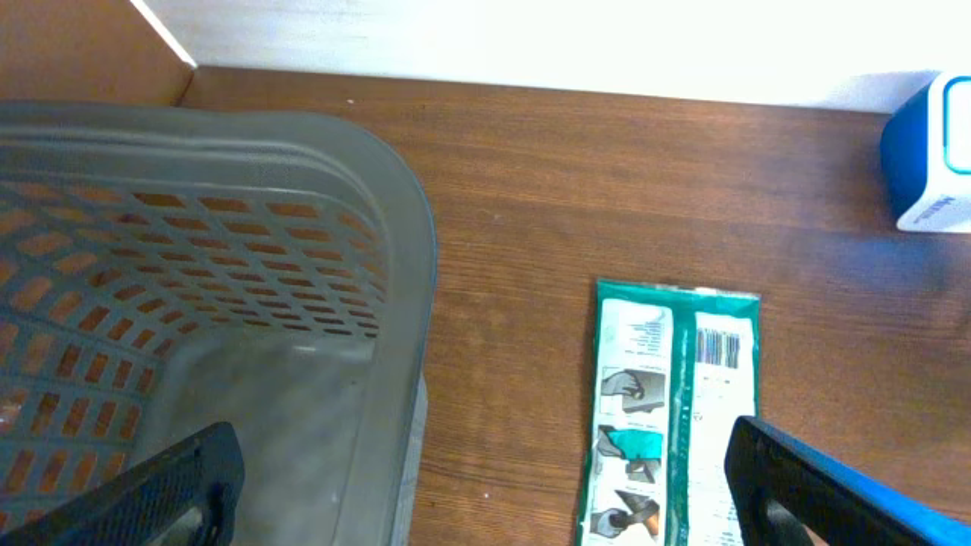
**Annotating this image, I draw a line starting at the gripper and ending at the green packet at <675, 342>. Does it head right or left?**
right

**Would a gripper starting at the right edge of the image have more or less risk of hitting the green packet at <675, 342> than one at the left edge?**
more

